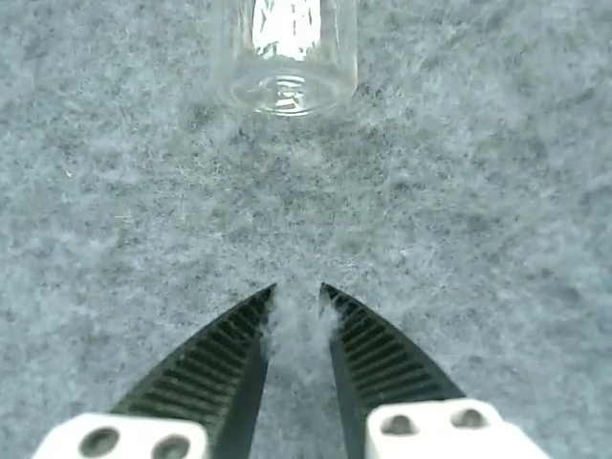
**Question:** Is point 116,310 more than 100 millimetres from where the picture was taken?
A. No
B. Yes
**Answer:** B

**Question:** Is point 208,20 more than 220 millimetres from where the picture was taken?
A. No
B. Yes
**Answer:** A

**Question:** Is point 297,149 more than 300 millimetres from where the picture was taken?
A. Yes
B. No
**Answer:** B

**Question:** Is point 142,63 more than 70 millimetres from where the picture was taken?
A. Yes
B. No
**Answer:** A

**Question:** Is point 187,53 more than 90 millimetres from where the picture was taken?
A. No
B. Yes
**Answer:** B

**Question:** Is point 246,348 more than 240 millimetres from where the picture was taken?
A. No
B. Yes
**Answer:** A

